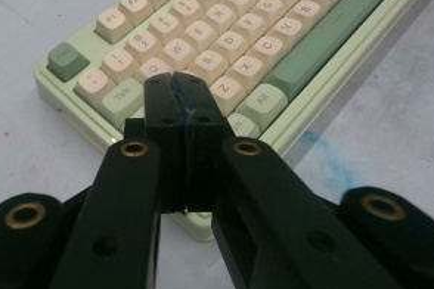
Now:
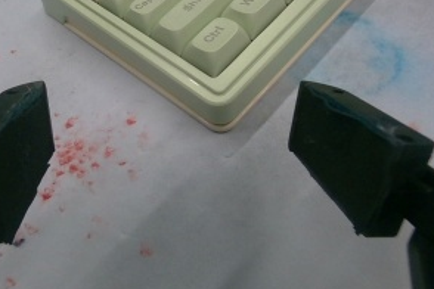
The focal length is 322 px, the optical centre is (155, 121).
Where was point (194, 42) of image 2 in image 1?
hidden
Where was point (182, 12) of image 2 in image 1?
hidden
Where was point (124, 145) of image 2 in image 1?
hidden
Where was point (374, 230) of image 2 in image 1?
on the gripper
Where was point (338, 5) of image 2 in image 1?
[302, 129]
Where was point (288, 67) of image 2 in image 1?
hidden
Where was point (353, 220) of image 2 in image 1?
on the gripper
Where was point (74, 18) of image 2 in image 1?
[71, 115]
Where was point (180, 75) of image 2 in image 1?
hidden
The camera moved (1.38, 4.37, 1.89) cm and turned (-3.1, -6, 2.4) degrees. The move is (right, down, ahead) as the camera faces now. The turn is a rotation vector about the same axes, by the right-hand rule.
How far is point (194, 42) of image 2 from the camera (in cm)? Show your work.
Same point in image 1: hidden, so can't triangulate
Estimated depth ≈ 12.5 cm
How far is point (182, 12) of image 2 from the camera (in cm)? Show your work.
Same point in image 1: hidden, so can't triangulate
Estimated depth ≈ 13.4 cm
